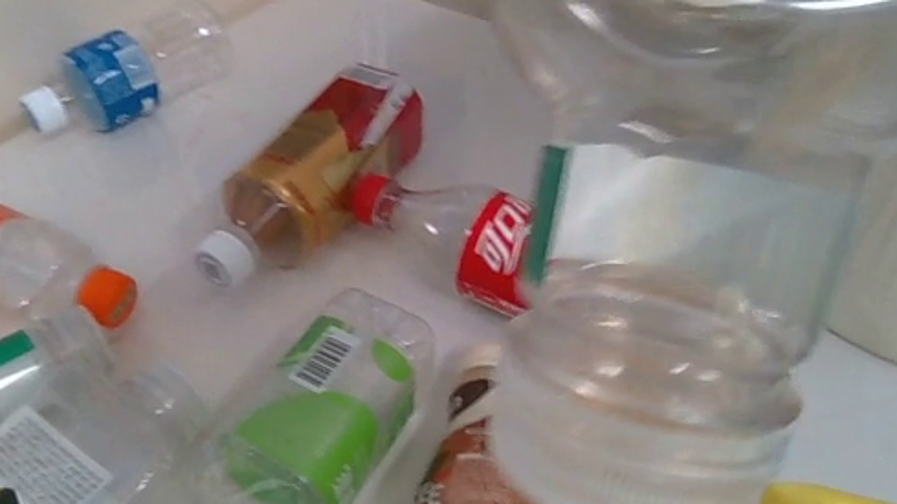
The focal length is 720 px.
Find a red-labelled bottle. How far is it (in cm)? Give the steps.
Pixel: (466, 233)
Opposite edges: (429, 273), (467, 186)
Span in the image = sqrt((467 - 429)**2 + (273 - 186)**2) = 95 px
True span ~ 5.5 cm
Depth = focal length * true span / span in the image = 720 * 5.5 / 95 = 41.7 cm
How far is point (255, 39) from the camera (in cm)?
65.1
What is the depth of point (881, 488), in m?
0.32
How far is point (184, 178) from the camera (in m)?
0.51
